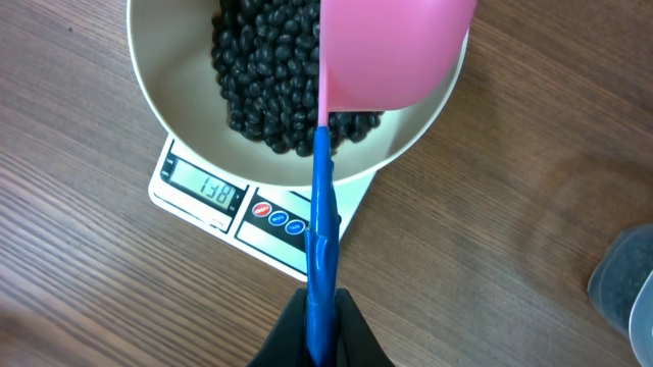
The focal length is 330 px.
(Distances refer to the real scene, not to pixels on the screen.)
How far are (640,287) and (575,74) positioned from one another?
0.511 ft

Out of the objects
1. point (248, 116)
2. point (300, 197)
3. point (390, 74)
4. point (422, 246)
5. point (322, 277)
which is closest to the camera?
point (322, 277)

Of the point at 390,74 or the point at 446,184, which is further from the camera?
the point at 446,184

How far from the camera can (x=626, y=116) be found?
25.1cm

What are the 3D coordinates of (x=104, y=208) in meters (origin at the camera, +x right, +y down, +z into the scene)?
(-0.187, 0.022, 0.281)

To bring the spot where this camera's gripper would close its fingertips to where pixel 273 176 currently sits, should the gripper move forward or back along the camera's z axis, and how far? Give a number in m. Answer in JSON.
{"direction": "forward", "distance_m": 0.085}

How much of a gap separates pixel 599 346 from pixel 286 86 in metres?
0.316

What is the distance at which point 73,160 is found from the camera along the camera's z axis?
27.9 cm

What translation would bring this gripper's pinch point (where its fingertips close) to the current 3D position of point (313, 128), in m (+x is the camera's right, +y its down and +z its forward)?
(-0.006, -0.069, 0.117)

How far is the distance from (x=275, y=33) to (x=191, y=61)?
56 mm

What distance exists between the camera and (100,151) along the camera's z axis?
278mm

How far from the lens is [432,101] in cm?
16.9

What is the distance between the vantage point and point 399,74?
0.107 meters

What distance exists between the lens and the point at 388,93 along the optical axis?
0.113 meters

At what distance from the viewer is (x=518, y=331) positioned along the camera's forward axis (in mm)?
267

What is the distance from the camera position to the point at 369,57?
0.101 metres

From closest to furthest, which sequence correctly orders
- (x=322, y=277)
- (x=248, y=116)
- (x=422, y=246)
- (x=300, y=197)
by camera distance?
(x=322, y=277) < (x=248, y=116) < (x=300, y=197) < (x=422, y=246)

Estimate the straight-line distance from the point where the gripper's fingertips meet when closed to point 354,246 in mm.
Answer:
178

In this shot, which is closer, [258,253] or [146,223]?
[258,253]

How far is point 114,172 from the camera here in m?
0.278

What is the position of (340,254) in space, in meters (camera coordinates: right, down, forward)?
(0.014, 0.058, 0.271)

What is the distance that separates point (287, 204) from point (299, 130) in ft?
0.202

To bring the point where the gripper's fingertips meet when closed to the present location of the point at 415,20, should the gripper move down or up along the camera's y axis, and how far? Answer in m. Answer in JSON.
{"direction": "up", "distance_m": 0.081}

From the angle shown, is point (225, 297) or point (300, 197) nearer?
point (300, 197)

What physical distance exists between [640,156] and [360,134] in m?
0.224

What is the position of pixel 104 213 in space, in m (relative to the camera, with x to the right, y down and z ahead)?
(-0.187, 0.026, 0.281)

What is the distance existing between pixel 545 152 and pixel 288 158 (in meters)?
0.201
